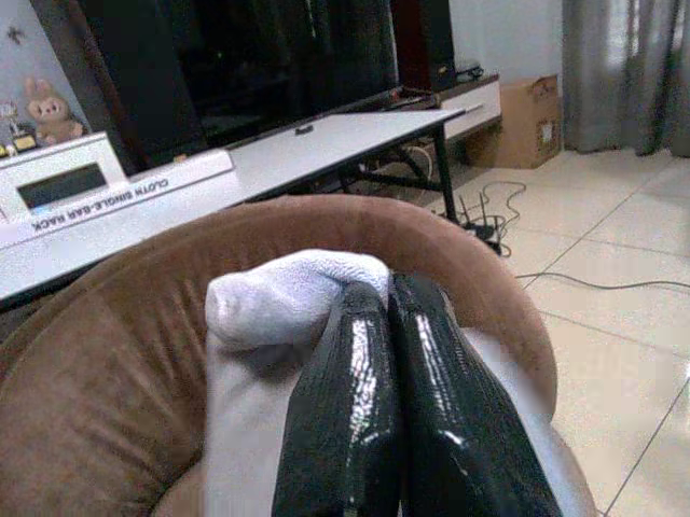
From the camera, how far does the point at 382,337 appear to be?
74 mm

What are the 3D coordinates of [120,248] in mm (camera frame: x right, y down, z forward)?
(-432, -15, 838)

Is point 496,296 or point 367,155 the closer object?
point 496,296

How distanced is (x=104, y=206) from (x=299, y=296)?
3.855 ft

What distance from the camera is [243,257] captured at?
77.7 cm

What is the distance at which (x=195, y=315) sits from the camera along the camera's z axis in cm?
74.5

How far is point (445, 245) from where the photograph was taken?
686mm

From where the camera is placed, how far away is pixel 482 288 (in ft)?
2.074

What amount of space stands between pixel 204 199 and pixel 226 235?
268 mm

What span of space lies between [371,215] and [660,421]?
84.8 centimetres

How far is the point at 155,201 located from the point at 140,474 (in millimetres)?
663

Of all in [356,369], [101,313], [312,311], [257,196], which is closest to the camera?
[356,369]

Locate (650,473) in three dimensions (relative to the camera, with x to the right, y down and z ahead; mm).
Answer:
(631, 453, 916)

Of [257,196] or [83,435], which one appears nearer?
[83,435]

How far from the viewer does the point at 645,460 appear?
94.1 centimetres

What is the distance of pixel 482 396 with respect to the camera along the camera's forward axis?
0.063 meters

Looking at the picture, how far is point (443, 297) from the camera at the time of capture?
0.088 meters

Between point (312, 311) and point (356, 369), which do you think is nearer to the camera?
point (356, 369)

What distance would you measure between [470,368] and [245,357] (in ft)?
0.266

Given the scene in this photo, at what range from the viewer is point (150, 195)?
3.765 feet

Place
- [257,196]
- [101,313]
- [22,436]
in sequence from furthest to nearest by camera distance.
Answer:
[257,196]
[101,313]
[22,436]

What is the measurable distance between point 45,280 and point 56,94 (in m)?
1.058

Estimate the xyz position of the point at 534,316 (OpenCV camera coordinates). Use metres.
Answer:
(0.260, 0.083, 0.613)
